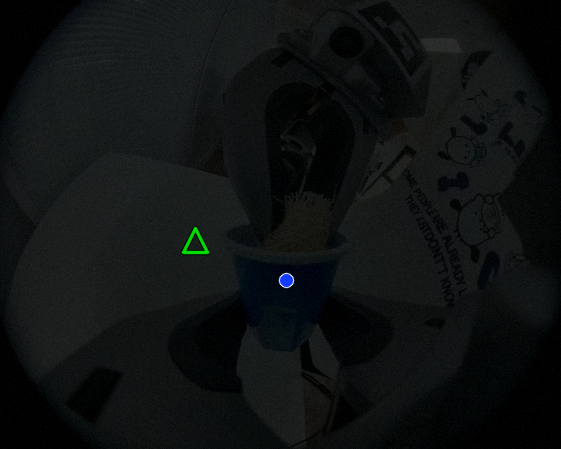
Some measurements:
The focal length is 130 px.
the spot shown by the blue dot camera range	4 centimeters
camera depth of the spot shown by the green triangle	20 centimeters
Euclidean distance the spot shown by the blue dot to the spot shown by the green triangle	22 centimeters
